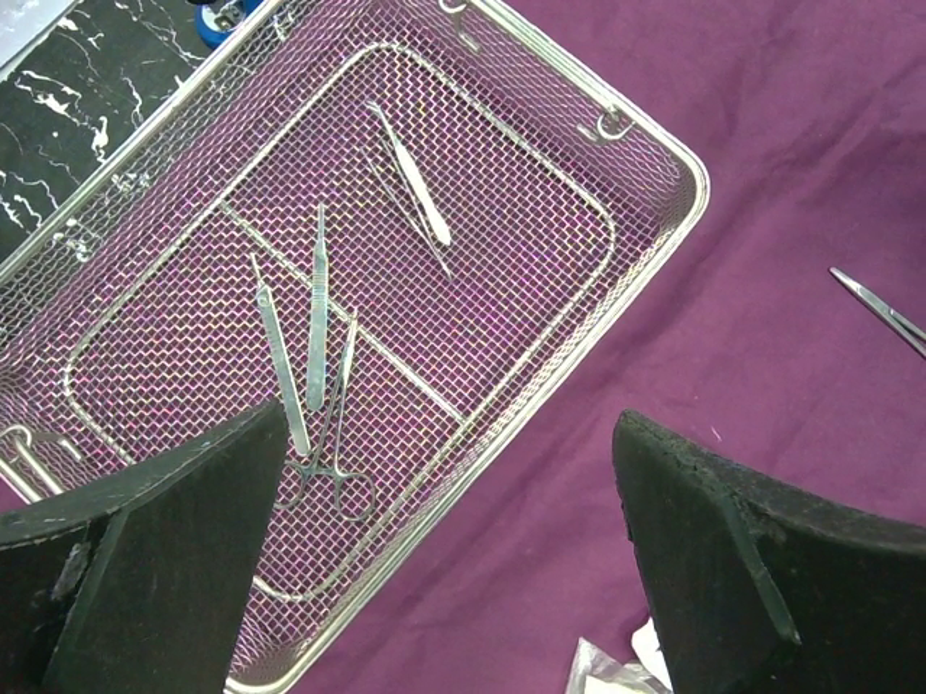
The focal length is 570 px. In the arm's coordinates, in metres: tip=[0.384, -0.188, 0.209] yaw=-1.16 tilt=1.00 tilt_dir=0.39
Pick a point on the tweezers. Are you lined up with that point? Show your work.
Tweezers: at (899, 324)
Where the gripper would land if it went straight down: (442, 423)
Gap right in the image ≈ 0.281 m
Gap up in the image ≈ 0.061 m
Image right, in the arm's axes = (cos(yaw), sin(yaw)) = (cos(-1.16), sin(-1.16)) = (0.399, -0.917)
Image up, in the arm's axes = (-sin(yaw), cos(yaw)) = (0.917, 0.399)
Move = gap right × image right + gap up × image up = 0.281 × (0.399, -0.917) + 0.061 × (0.917, 0.399) = (0.168, -0.233) m
Goal = tip + move = (0.384, -0.188) + (0.168, -0.233) = (0.552, -0.421) m
Length of the move = √(0.168² + (-0.233)²) = 0.287 m
Lined up (within 0.02 m)? 0.287 ≥ 0.02, so no
